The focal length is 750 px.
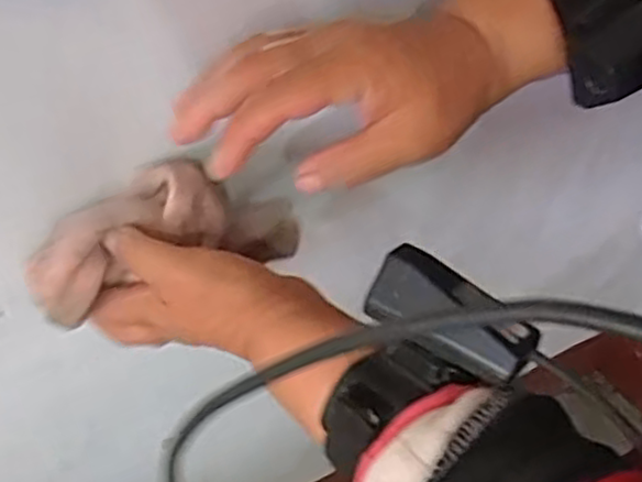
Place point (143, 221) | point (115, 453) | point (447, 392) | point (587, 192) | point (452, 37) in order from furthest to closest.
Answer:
point (587, 192), point (115, 453), point (143, 221), point (452, 37), point (447, 392)

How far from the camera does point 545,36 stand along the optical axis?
34.7cm

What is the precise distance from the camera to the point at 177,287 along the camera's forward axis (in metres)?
0.35

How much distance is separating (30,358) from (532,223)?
18.87 inches

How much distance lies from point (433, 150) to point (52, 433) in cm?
38.2

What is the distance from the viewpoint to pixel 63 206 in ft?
1.32

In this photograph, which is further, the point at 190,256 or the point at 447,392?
the point at 190,256

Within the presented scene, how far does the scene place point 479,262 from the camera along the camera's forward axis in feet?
2.39

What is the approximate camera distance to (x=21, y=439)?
21.34 inches

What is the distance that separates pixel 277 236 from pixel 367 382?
138mm

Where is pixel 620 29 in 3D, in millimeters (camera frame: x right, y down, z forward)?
(132, -93, 333)

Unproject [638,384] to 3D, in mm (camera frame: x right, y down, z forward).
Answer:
(485, 219, 1157)

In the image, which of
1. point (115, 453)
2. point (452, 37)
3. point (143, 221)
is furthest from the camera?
point (115, 453)

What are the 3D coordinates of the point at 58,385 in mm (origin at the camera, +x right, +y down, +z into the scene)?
(-184, 101, 518)

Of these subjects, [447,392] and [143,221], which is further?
[143,221]

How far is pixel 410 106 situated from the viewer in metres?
0.32

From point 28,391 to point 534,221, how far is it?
48.3 centimetres

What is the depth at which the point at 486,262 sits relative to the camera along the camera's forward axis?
2.405ft

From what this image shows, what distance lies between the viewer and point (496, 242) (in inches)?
28.39

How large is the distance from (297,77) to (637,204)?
0.60 meters

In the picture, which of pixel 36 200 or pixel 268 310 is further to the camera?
pixel 36 200

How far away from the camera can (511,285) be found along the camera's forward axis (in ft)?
2.61

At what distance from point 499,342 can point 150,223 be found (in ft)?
0.62
